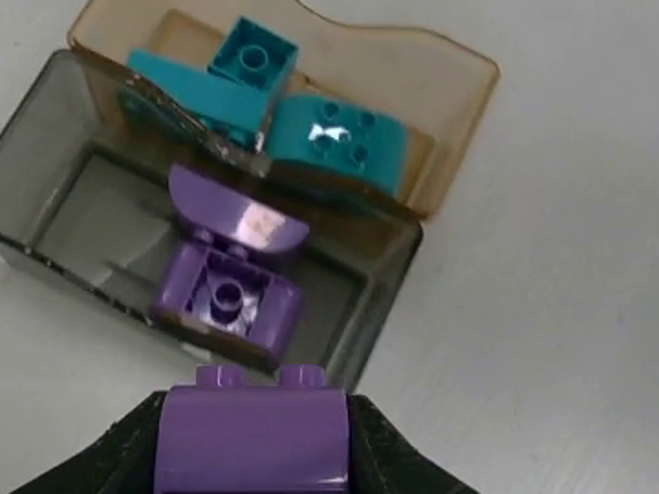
<question>Which direction, right or left as seen in the image, should the teal lego at (356, 141) be nudged to get it farther from the purple lego at (253, 458)?</question>
<answer>right</answer>
<question>Suppose a person claims the teal lego at (356, 141) is closer to the lens than the purple lego at (253, 458). Is that person wrong or right?</question>
<answer>wrong</answer>
<question>Considering only the teal lego at (356, 141) and the purple lego at (253, 458), is the purple lego at (253, 458) in the background or the foreground?</question>
<answer>the foreground</answer>
<question>To slide the purple lego at (253, 458) toward the teal lego at (356, 141), which way should I push it, left or right, from the camera's view?</question>
<answer>right</answer>
